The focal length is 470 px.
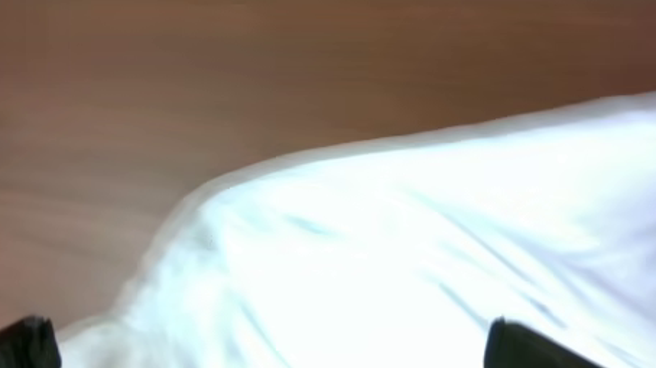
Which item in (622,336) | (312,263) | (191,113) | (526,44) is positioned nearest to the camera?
(622,336)

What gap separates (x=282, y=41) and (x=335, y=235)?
7.48 inches

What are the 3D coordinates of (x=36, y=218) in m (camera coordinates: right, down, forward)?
(-0.245, 0.030, 0.368)

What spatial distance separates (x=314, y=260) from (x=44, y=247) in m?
0.223

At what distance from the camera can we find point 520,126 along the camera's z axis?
32.4 cm

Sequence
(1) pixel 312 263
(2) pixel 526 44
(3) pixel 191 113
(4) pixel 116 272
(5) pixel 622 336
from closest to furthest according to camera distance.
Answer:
(5) pixel 622 336 < (1) pixel 312 263 < (4) pixel 116 272 < (2) pixel 526 44 < (3) pixel 191 113

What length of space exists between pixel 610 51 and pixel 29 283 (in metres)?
0.453

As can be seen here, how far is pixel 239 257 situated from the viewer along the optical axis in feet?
1.041

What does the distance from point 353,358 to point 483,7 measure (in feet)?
0.918

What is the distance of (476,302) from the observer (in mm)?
278

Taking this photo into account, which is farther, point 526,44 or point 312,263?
point 526,44

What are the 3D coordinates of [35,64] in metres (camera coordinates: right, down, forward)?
(-0.316, -0.130, 0.468)

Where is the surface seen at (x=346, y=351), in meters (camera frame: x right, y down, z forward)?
(0.010, 0.097, 0.277)

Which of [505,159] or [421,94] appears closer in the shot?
[505,159]

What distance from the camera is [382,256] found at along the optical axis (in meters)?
0.300

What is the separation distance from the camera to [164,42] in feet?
1.442

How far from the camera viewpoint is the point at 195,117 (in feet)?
1.264

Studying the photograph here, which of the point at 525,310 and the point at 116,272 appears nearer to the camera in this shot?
the point at 525,310

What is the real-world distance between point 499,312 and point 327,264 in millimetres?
101

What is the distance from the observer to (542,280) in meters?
0.277

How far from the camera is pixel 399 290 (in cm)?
28.8

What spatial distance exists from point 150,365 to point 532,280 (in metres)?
0.236

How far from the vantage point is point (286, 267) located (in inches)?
12.12
